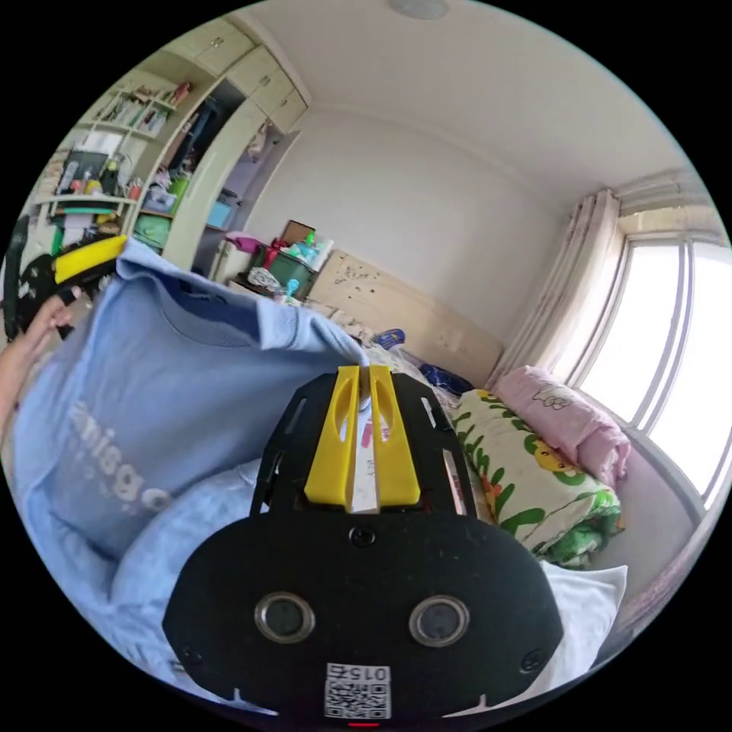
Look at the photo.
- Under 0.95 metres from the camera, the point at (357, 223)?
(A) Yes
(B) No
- B
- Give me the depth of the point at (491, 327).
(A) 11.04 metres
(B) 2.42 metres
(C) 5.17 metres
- B
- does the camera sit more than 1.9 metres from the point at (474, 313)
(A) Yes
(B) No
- A
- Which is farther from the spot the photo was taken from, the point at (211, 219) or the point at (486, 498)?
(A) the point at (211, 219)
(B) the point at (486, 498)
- A
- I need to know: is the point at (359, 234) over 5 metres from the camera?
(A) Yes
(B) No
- B
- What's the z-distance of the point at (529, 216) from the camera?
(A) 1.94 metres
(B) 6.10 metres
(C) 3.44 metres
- A
